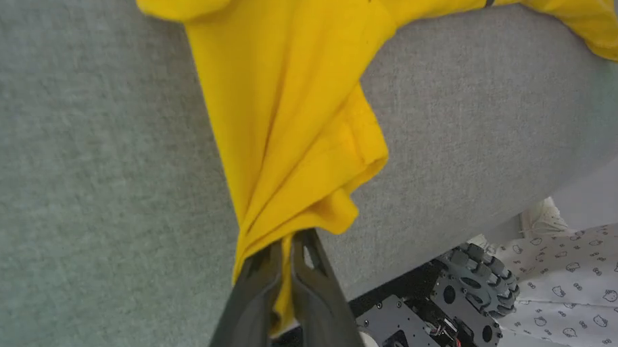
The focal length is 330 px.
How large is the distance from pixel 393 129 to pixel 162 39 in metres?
0.115

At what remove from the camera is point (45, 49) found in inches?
3.36

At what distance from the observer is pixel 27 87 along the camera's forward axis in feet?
0.275

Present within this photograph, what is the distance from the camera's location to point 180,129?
0.348 feet

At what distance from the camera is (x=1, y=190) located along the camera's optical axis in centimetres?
8.3

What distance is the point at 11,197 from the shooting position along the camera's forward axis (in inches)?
3.31

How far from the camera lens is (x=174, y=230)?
0.357ft

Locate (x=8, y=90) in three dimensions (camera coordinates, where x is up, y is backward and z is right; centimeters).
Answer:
(2.2, -8.2, -7.7)

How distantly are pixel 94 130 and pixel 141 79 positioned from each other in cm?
2.0

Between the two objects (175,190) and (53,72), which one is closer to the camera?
(53,72)

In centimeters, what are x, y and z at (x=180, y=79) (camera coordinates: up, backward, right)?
(3.0, -10.5, -4.1)

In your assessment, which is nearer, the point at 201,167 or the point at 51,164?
the point at 51,164

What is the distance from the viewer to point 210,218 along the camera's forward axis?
0.115m

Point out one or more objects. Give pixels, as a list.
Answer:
- narrow triangular cut-out (311, 258)
- black wheel (479, 277)

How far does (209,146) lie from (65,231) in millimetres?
48

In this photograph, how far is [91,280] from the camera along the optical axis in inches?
3.83
